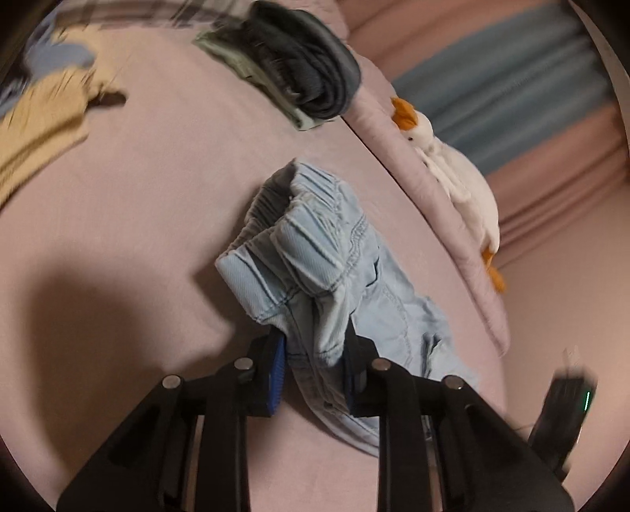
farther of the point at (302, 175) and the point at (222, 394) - The point at (302, 175)
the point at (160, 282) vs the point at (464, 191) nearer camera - The point at (160, 282)
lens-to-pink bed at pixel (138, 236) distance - 10.5 cm
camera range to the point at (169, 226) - 12.2 cm
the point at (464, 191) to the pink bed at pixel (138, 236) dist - 91.9 cm
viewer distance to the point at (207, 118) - 18.4 cm
